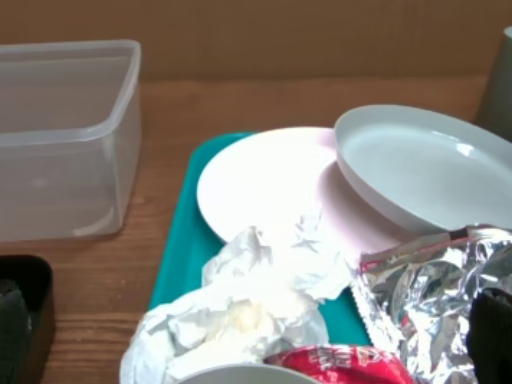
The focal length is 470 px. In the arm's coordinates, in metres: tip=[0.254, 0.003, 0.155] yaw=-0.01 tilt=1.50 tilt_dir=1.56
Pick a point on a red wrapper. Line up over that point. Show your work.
Red wrapper: at (357, 370)
Going straight down, the gripper lands: below the picture
Error right in the picture ~ 0.055 m
Error up in the picture ~ 0.082 m
Picture right, in the arm's axes = (cos(yaw), sin(yaw)) = (cos(-0.01), sin(-0.01)) = (1.000, -0.010)
Picture up, in the arm's axes = (-sin(yaw), cos(yaw)) = (0.010, 1.000)
Move = error right * picture right + error up * picture up = 0.055 * (1.000, -0.010) + 0.082 * (0.010, 1.000) = (0.056, 0.081) m
Target = tip + move = (0.254, 0.003) + (0.056, 0.081) = (0.310, 0.084) m
Distance to move = sqrt(0.056**2 + 0.081**2) = 0.098 m
Lined up to begin with (within 0.02 m)? 0.098 >= 0.02, so no
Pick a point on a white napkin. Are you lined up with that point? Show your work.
White napkin: at (245, 318)
Going straight down, the gripper lands: below the picture
Error right in the picture ~ -0.002 m
Error up in the picture ~ 0.094 m
Picture right, in the arm's axes = (cos(yaw), sin(yaw)) = (cos(-0.01), sin(-0.01)) = (1.000, -0.010)
Picture up, in the arm's axes = (-sin(yaw), cos(yaw)) = (0.010, 1.000)
Move = error right * picture right + error up * picture up = -0.002 * (1.000, -0.010) + 0.094 * (0.010, 1.000) = (-0.001, 0.094) m
Target = tip + move = (0.254, 0.003) + (-0.001, 0.094) = (0.253, 0.097) m
Distance to move = sqrt((-0.001)**2 + 0.094**2) = 0.094 m
Lined up (within 0.02 m)? 0.094 >= 0.02, so no
